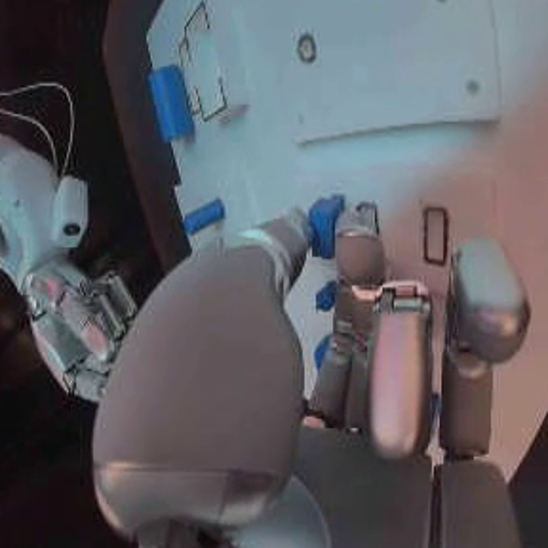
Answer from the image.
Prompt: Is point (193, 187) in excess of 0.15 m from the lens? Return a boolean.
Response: true

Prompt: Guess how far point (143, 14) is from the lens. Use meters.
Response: ~0.233 m

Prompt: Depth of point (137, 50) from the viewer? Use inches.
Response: ~10.4 in

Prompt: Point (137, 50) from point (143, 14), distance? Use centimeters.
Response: ~4.1 cm

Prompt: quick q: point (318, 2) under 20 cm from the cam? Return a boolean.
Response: true

